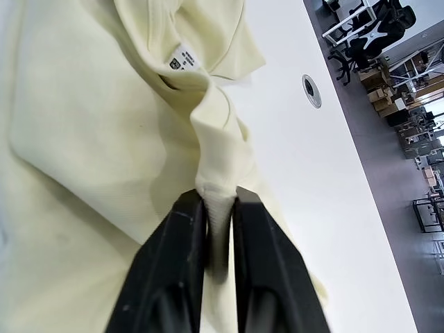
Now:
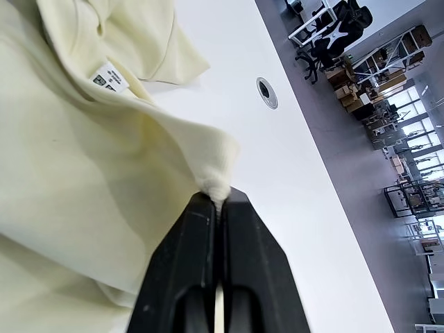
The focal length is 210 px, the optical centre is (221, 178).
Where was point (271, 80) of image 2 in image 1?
[315, 79]
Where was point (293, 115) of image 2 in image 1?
[335, 116]
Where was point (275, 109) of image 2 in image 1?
[318, 109]
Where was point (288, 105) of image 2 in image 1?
[331, 105]
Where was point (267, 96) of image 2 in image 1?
[312, 94]
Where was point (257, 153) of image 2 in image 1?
[301, 153]
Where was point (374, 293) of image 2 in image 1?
[407, 309]
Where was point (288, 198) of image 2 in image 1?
[329, 202]
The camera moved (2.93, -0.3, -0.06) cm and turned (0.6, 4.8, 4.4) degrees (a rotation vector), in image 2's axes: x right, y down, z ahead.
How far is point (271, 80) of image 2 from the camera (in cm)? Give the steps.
Same point in image 1: (315, 79)
Lens distortion: small
Corrected for the turn = (315, 79) rotated by (-0.6, -4.8, -4.4) degrees = (287, 79)
Parallax in x = 287 - 271 = 16 px
Pixels from centre = 287 - 221 = 66 px
Depth = (focal length · move right - pixels from centre · move ahead) / parallax = (210 · 2.93 - 66 · (-0.06)) / 16 = (615.3 - (-3.96)) / 16 = 619.26 / 16 = 38.7 cm
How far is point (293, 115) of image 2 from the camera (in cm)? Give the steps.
Same point in image 1: (335, 116)
Lens distortion: small
Corrected for the turn = (335, 116) rotated by (-0.6, -4.8, -4.4) degrees = (308, 113)
Parallax in x = 308 - 293 = 15 px
Pixels from centre = 308 - 221 = 87 px
Depth = (focal length · move right - pixels from centre · move ahead) / parallax = (210 · 2.93 - 87 · (-0.06)) / 15 = (615.3 - (-5.22)) / 15 = 620.52 / 15 = 41.4 cm
